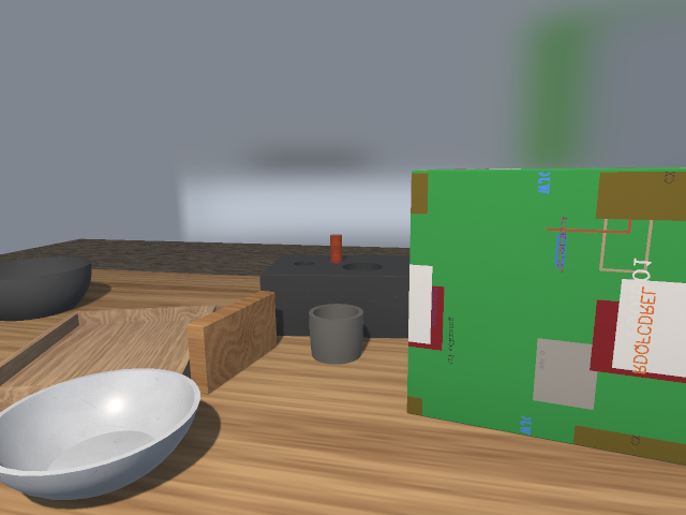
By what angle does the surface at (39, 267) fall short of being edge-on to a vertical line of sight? 7°
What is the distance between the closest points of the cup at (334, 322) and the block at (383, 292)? 16 millimeters
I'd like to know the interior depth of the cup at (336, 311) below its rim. 33 millimeters
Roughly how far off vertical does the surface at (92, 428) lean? 54°
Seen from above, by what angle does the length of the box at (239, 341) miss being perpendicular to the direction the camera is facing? 68°
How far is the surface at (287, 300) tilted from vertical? 0°
